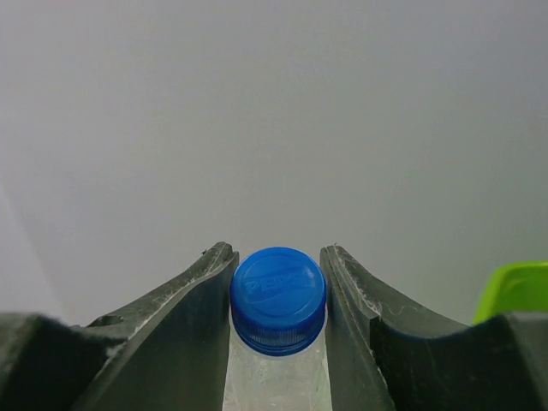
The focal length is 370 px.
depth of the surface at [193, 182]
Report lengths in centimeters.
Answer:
72.3 centimeters or so.
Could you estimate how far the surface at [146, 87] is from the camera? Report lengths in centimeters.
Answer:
Somewhere near 68.2 centimeters.
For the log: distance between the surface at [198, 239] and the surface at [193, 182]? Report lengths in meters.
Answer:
I get 0.118 meters.
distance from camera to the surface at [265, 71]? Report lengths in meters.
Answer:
The depth is 0.634 meters.
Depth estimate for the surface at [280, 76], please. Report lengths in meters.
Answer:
Approximately 0.632 meters.
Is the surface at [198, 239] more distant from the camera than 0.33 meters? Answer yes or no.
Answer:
yes
